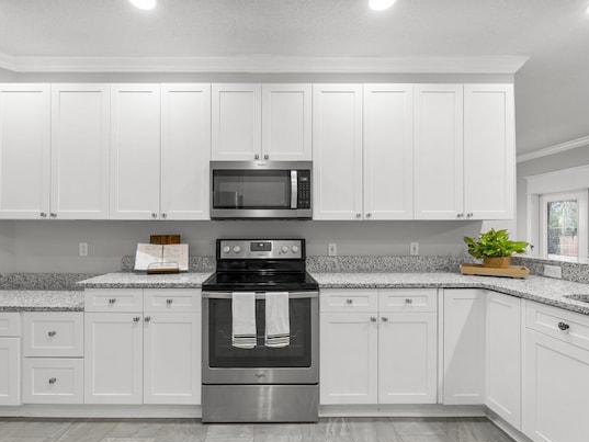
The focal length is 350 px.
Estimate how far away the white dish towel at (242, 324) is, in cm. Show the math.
Endpoints: (243, 292), (244, 348)
Physical span ≈ 36.3 cm
Span in the image = √((244 − 243)² + (348 − 292)²) = 56 px
Depth = focal length × physical span / span in the image = 350 × 36.3 / 56 = 226.9 cm
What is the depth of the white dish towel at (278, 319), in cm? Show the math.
Endpoints: (277, 292), (277, 347)
Physical span ≈ 35.6 cm
Span in the image = 347 − 292 = 55 px
Depth = focal length × physical span / span in the image = 350 × 35.6 / 55 = 226.5 cm
